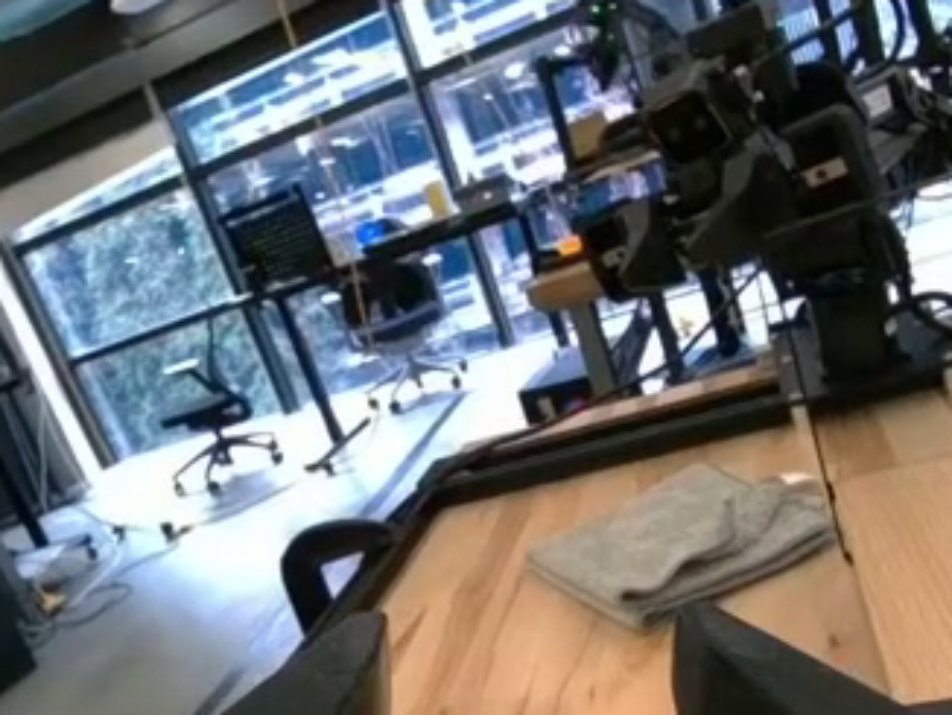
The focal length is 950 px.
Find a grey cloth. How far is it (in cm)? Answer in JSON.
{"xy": [711, 532], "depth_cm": 57.1}
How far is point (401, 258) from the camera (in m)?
5.098
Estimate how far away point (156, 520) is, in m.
5.520
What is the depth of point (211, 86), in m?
5.285
